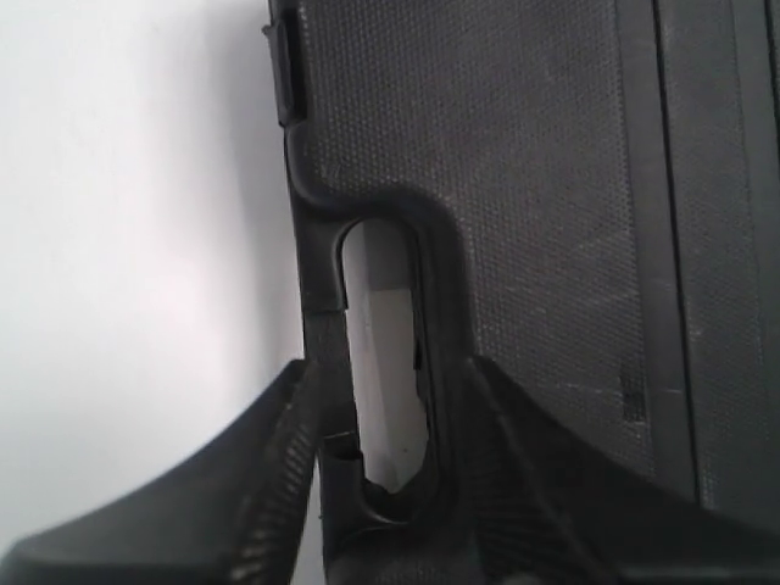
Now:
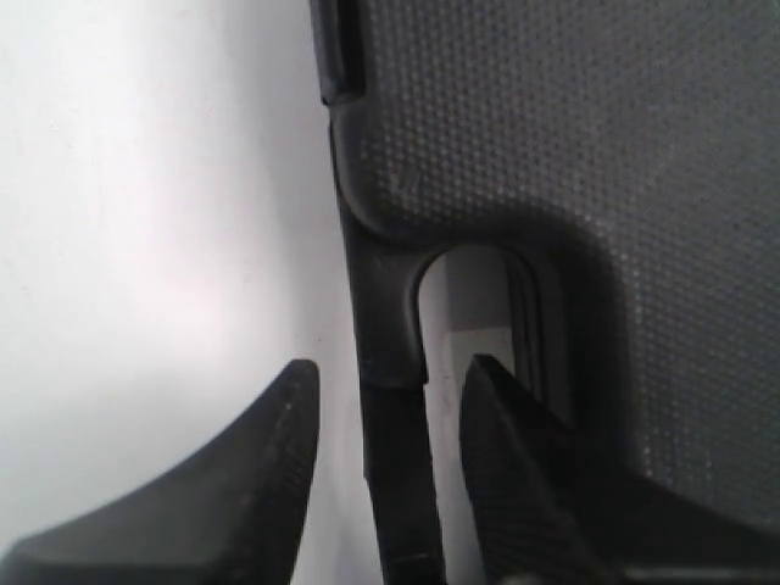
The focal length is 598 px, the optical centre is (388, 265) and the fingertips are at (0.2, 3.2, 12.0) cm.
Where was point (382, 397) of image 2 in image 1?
[316, 317]
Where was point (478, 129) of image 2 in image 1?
[374, 141]
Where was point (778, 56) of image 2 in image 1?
[548, 103]
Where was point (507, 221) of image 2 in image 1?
[393, 196]
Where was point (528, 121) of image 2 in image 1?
[403, 137]
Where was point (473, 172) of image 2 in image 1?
[371, 166]
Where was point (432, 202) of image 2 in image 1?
[347, 183]
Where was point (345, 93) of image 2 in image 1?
[294, 117]
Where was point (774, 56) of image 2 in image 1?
[546, 103]
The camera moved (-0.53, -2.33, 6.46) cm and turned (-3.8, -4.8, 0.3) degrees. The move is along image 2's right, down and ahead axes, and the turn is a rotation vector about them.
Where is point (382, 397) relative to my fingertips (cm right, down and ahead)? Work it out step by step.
Match in image 1: (316, 317)
Lens distortion: small
With the camera's turn undone = (316, 317) rotated by (3.8, 4.8, -0.3) degrees = (367, 277)
Shift in y = 277 - 397 = -120 px
Pixels from centre = 277 - 265 = 12 px
Depth = (focal length * move down - pixels from centre * move ahead) / shift = (598 * (-2.33) - 12 * 6.46) / (-120) = (-1393.34 - 77.52) / (-120) = -1470.86 / (-120) = 12.3 cm
Right of the camera = (x - centre x) * depth / focal length = (382 - 388) * 12.3 / 598 = -0.1 cm
Down from the camera = (y - centre y) * depth / focal length = (397 - 265) * 12.3 / 598 = 2.7 cm
Offset = (right, down, depth) - fingertips = (-0.1, 2.7, 12.3) - (0.2, 3.2, 12.0) = (-0.3, -0.5, 0.3) cm
If I closed now, would that point be between the fingertips? yes
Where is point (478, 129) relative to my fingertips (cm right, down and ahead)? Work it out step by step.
Match in image 1: (374, 141)
Lens distortion: small
With the camera's turn undone = (374, 141) rotated by (3.8, 4.8, -0.3) degrees = (424, 99)
Shift in x = 424 - 478 = -54 px
Pixels from centre = 424 - 388 = 36 px
Depth = (focal length * move right - pixels from centre * move ahead) / shift = (598 * (-0.53) - 36 * 6.46) / (-54) = (-316.94 - 232.56) / (-54) = -549.5 / (-54) = 10.2 cm
Right of the camera = (x - centre x) * depth / focal length = (478 - 388) * 10.2 / 598 = 1.5 cm
Down from the camera = (y - centre y) * depth / focal length = (129 - 265) * 10.2 / 598 = -2.3 cm
Offset = (right, down, depth) - fingertips = (1.5, -2.3, 10.2) - (0.2, 3.2, 12.0) = (1.3, -5.5, -1.8) cm
If I closed now, would that point be between the fingertips? no
